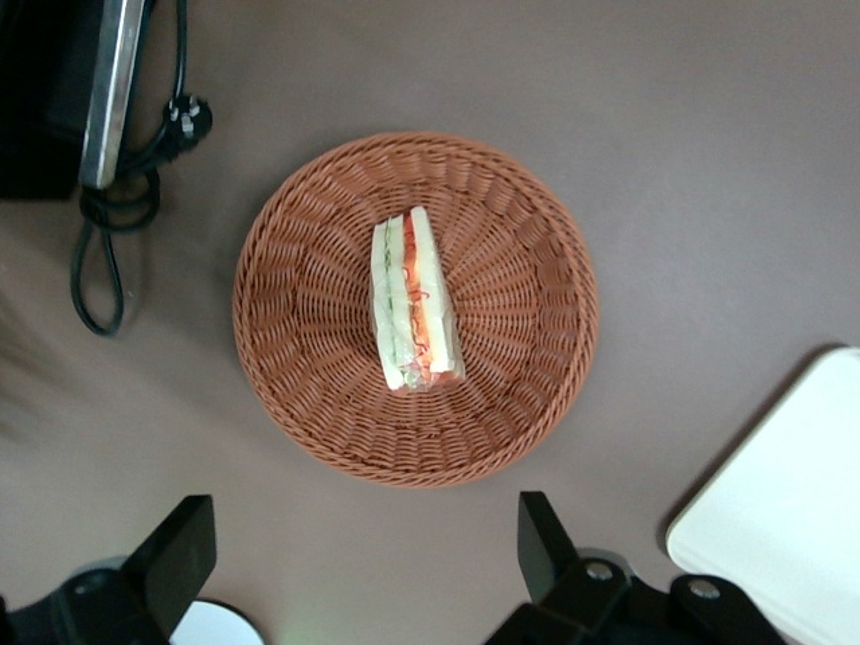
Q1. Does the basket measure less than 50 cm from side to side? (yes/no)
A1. Yes.

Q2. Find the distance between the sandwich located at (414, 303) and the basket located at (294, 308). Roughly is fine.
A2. 14 cm.

